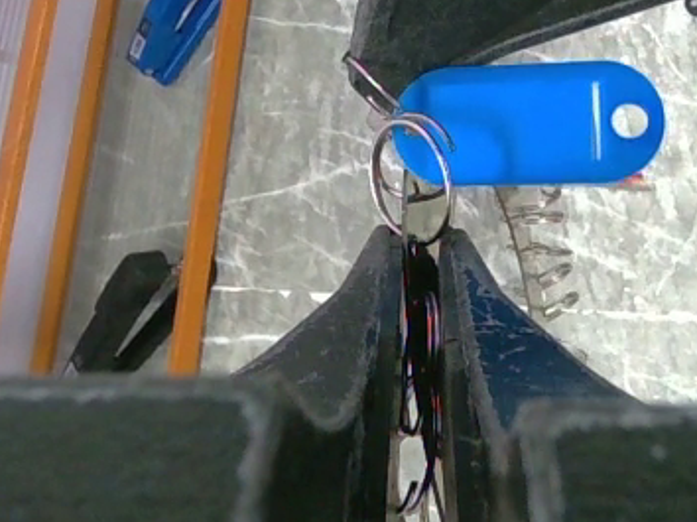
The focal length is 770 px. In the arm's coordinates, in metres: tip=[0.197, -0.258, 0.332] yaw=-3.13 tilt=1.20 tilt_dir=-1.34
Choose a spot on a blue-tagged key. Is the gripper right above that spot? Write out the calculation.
Blue-tagged key: at (564, 123)
Where the gripper would land: (439, 246)
Error right in the picture ≈ 0.029 m
Error up in the picture ≈ 0.018 m
Picture right, in the arm's axes = (cos(yaw), sin(yaw)) = (cos(-3.13), sin(-3.13)) = (-1.000, -0.012)
Picture up, in the arm's axes = (-sin(yaw), cos(yaw)) = (0.012, -1.000)
Move = error right × picture right + error up × picture up = 0.029 × (-1.000, -0.012) + 0.018 × (0.012, -1.000) = (-0.029, -0.018) m
Goal = tip + move = (0.197, -0.258) + (-0.029, -0.018) = (0.168, -0.276) m
Length of the move = √((-0.029)² + (-0.018)²) = 0.034 m
Lined up (within 0.02 m)? 0.034 ≥ 0.02, so no
